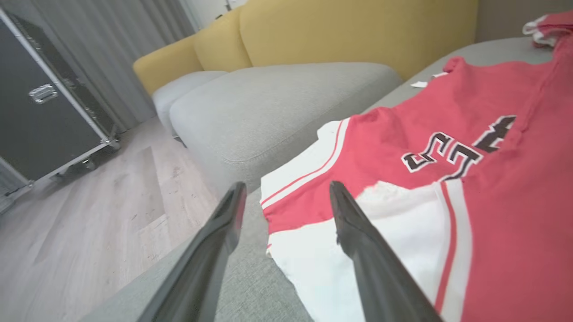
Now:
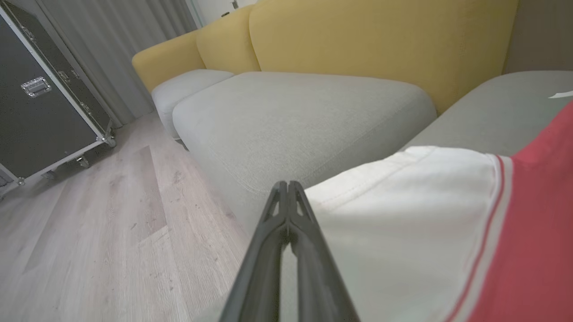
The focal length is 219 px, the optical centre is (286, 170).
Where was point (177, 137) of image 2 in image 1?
[175, 135]
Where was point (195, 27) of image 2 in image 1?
[192, 31]
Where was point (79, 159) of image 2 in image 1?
[85, 161]
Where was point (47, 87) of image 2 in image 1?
[53, 94]
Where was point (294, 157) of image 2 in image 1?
[265, 130]
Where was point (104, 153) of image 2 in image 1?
[109, 155]
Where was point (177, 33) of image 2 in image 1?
[176, 37]
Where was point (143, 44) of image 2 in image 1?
[144, 50]
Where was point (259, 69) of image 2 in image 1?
[251, 65]
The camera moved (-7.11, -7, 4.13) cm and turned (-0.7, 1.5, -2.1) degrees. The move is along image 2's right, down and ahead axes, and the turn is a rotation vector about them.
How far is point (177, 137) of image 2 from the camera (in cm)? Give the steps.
Same point in image 1: (175, 135)
Lens distortion: small
Without the rotation = (175, 135) rotated by (0.7, -1.5, 2.1) degrees = (169, 128)
Disparity in y = 128 - 137 = -9 px, too small to triangulate
Estimated depth ~ 140.8 cm
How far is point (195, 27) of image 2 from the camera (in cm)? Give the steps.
Same point in image 1: (192, 31)
Lens distortion: small
Without the rotation = (192, 31) rotated by (0.7, -1.5, 2.1) degrees = (190, 22)
Disparity in x = 190 - 195 = -5 px, too small to triangulate
Estimated depth ~ 278.2 cm
